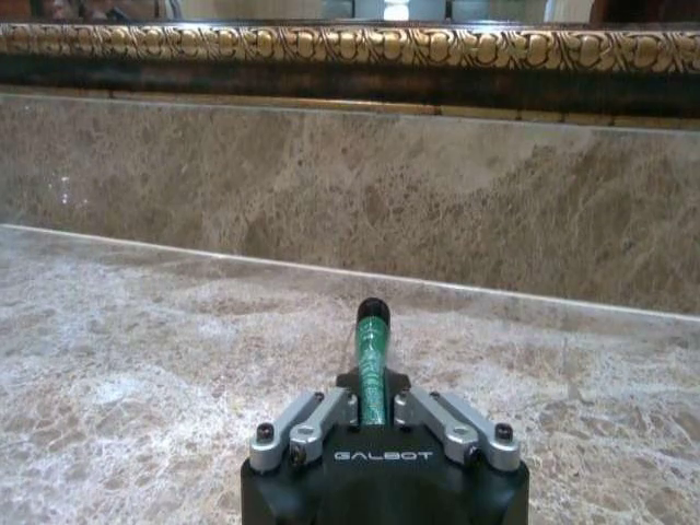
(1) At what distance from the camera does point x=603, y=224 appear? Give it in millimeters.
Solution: 318mm
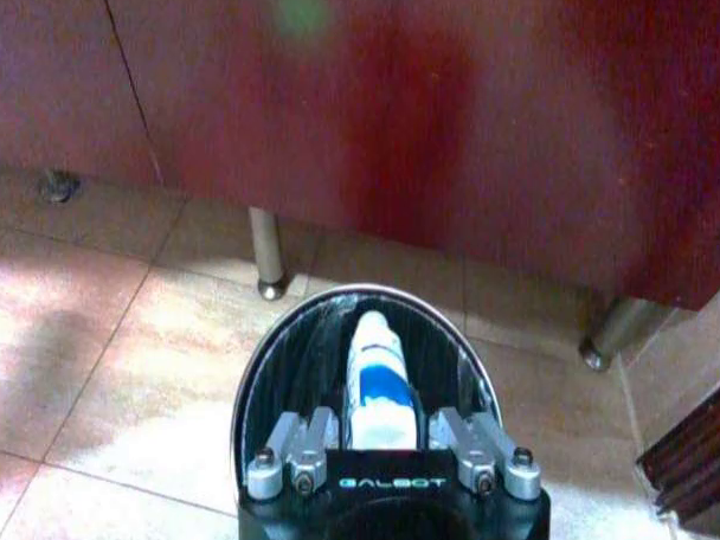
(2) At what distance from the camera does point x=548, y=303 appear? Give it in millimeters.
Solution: 734mm
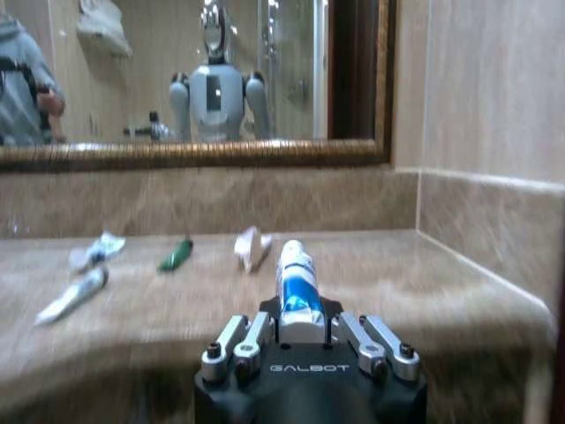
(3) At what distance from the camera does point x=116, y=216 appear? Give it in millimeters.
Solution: 723mm
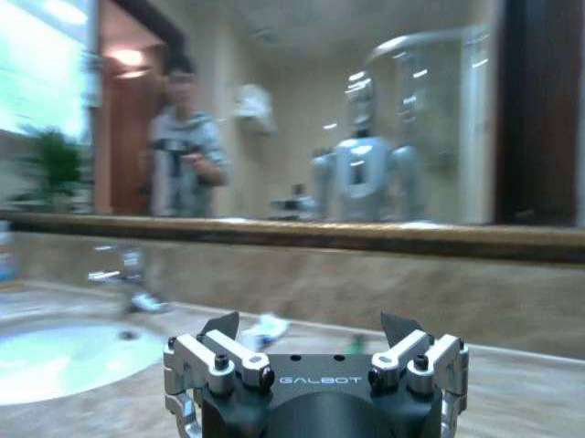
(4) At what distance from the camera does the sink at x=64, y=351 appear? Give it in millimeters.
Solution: 544mm
